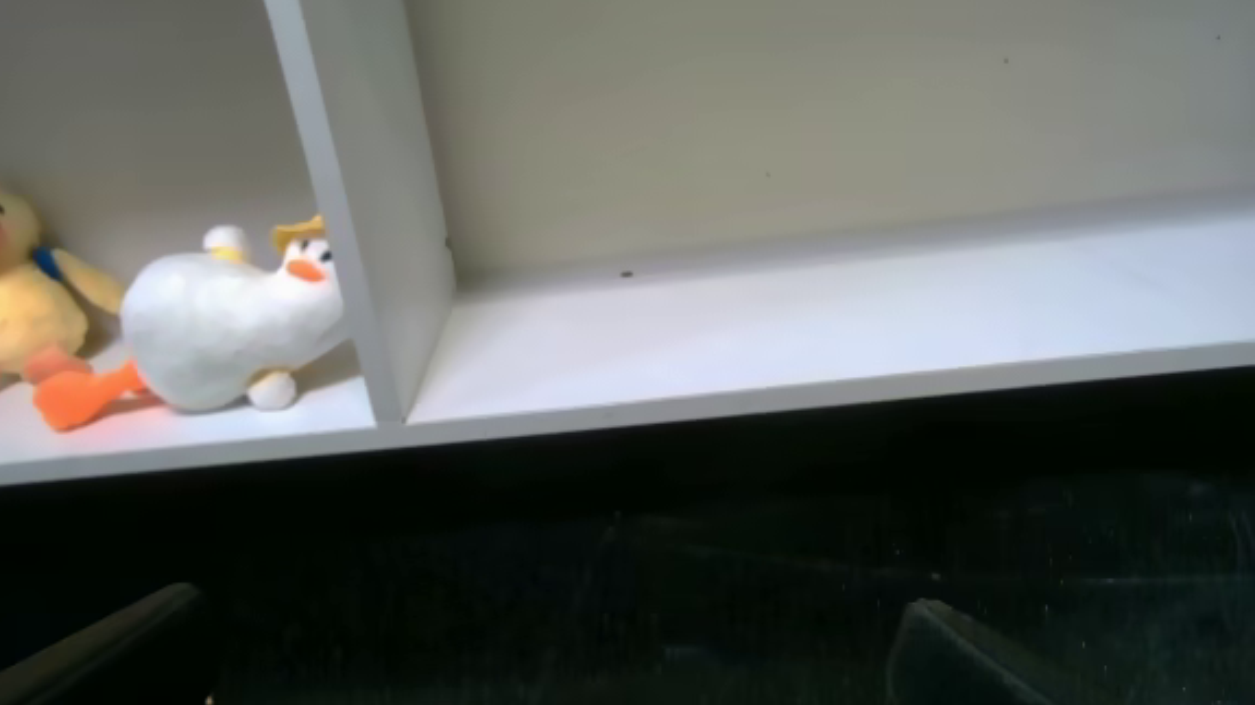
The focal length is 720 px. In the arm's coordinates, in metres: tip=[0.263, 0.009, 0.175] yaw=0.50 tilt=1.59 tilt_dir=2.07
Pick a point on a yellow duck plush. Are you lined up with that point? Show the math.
Yellow duck plush: pixel (5, 300)
Where the gripper would land if it went straight down: below the image
Error right in the image: about -0.318 m
Error up in the image: about 0.294 m
Image right, in the arm's axes = (cos(yaw), sin(yaw)) = (cos(0.50), sin(0.50)) = (0.878, 0.479)
Image up, in the arm's axes = (-sin(yaw), cos(yaw)) = (-0.479, 0.878)
Move = error right * image right + error up * image up = -0.318 * (0.878, 0.479) + 0.294 * (-0.479, 0.878) = (-0.420, 0.106) m
New position = tip + move = (0.263, 0.009) + (-0.420, 0.106) = (-0.157, 0.115) m
Length of the move = sqrt((-0.420)^2 + 0.106^2) = 0.433 m
Lined up (within 0.02 m)? 0.433 >= 0.02, so no
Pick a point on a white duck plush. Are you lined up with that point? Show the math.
White duck plush: pixel (230, 324)
Where the gripper would land if it went straight down: below the image
Error right in the image: about -0.160 m
Error up in the image: about 0.227 m
Image right, in the arm's axes = (cos(yaw), sin(yaw)) = (cos(0.50), sin(0.50)) = (0.878, 0.479)
Image up, in the arm's axes = (-sin(yaw), cos(yaw)) = (-0.479, 0.878)
Move = error right * image right + error up * image up = -0.160 * (0.878, 0.479) + 0.227 * (-0.479, 0.878) = (-0.249, 0.123) m
New position = tip + move = (0.263, 0.009) + (-0.249, 0.123) = (0.014, 0.132) m
Length of the move = sqrt((-0.249)^2 + 0.123^2) = 0.278 m
Lined up (within 0.02 m)? 0.278 >= 0.02, so no
